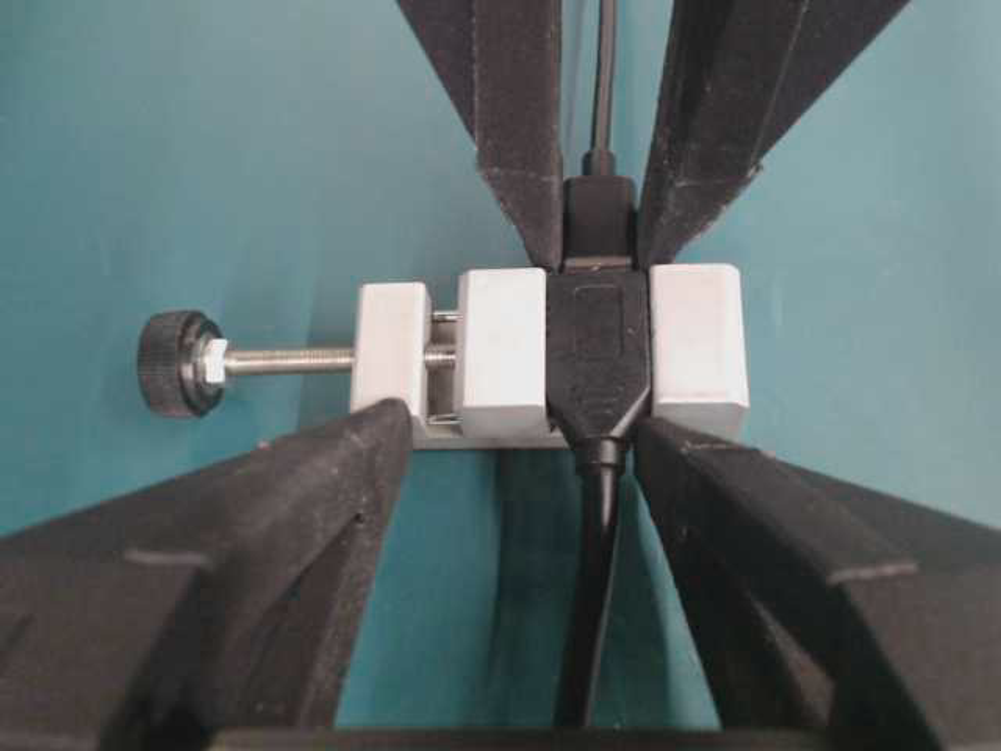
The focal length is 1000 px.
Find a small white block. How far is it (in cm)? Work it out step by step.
Pixel: (696, 319)
Edges: (653, 353), (743, 351)
Size in pixels = √((743 - 653)² + (353 - 351)²) = 90 px
Real size ≈ 1.4 cm
Depth = focal length × real size / size in pixels = 1000 × 1.4 / 90 = 15.6 cm
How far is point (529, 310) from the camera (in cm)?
15.8
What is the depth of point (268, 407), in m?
0.188
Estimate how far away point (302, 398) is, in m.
0.188
